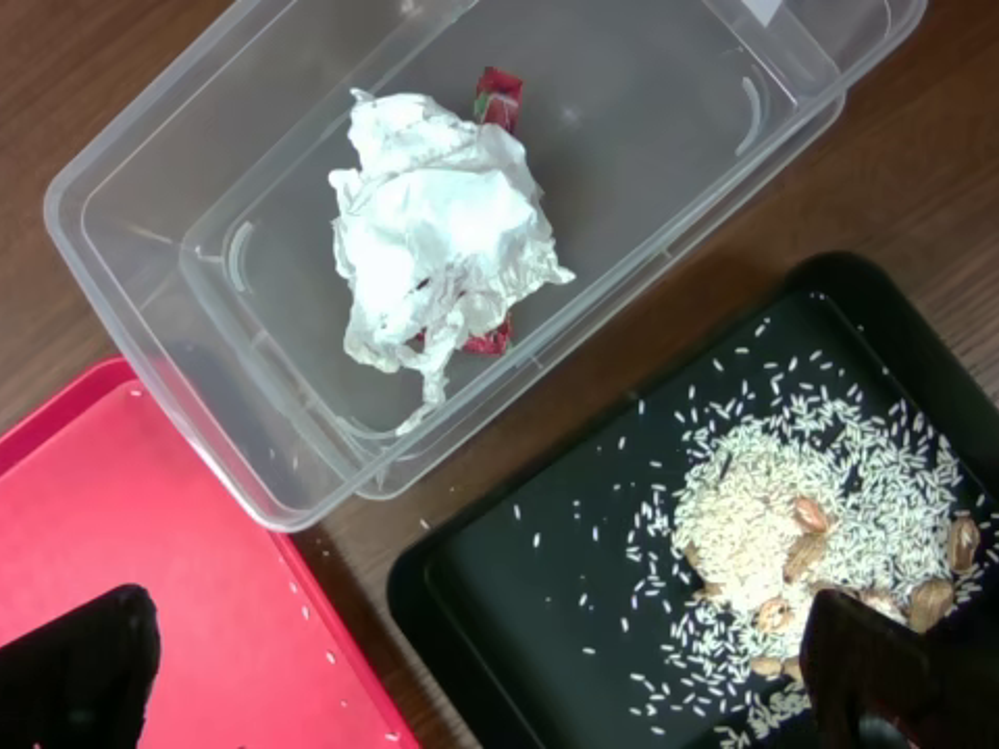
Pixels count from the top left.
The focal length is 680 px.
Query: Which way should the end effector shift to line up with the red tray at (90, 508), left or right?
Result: left
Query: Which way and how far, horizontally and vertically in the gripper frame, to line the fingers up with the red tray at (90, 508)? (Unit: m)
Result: left 0.226 m, then down 0.161 m
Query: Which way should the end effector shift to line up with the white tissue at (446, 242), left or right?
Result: left
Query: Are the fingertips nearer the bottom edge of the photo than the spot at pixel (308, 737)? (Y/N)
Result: N
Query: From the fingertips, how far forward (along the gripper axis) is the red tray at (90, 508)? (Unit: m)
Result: 0.246 m
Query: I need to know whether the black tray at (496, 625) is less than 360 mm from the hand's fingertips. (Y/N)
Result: Y
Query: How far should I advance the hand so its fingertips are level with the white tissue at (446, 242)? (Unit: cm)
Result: 24.1 cm
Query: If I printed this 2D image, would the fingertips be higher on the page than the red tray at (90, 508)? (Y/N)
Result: N
